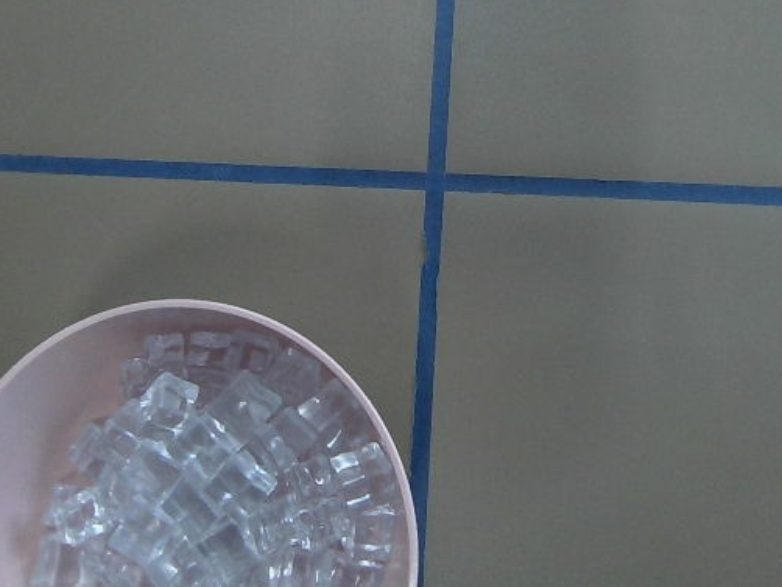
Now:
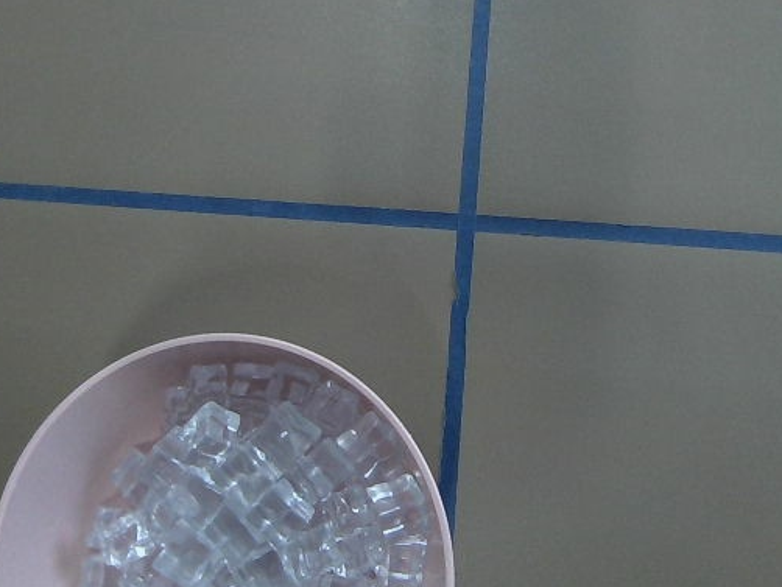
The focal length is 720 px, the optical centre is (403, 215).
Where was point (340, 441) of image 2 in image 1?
[302, 410]
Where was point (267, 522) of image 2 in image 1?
[228, 495]
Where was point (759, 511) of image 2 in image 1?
[742, 472]
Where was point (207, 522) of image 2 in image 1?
[165, 497]
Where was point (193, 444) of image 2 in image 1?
[148, 416]
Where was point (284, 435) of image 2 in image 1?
[242, 405]
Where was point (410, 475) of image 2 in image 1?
[376, 444]
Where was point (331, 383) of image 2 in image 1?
[291, 351]
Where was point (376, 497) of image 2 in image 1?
[340, 467]
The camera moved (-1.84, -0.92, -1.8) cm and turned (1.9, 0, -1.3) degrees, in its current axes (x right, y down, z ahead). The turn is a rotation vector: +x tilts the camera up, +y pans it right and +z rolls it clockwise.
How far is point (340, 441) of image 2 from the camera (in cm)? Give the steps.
Same point in image 1: (302, 410)
Lens distortion: small
Corrected for the turn = (302, 410) rotated by (-1.9, 0, 1.3) degrees = (296, 433)
Shift in x = 296 - 340 = -44 px
Pixels from centre = 296 - 403 = -107 px
Depth = (focal length * move right - pixels from centre * move ahead) / shift = (720 * (-1.84) - (-107) * (-1.8)) / (-44) = (-1324.8 - 192.6) / (-44) = -1517.4 / (-44) = 34.5 cm
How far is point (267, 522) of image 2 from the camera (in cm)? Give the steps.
Same point in image 1: (228, 495)
Lens distortion: small
Corrected for the turn = (228, 495) rotated by (-1.9, 0, 1.3) degrees = (219, 519)
Shift in x = 219 - 267 = -48 px
Pixels from centre = 219 - 403 = -184 px
Depth = (focal length * move right - pixels from centre * move ahead) / shift = (720 * (-1.84) - (-184) * (-1.8)) / (-48) = (-1324.8 - 331.2) / (-48) = -1656 / (-48) = 34.5 cm
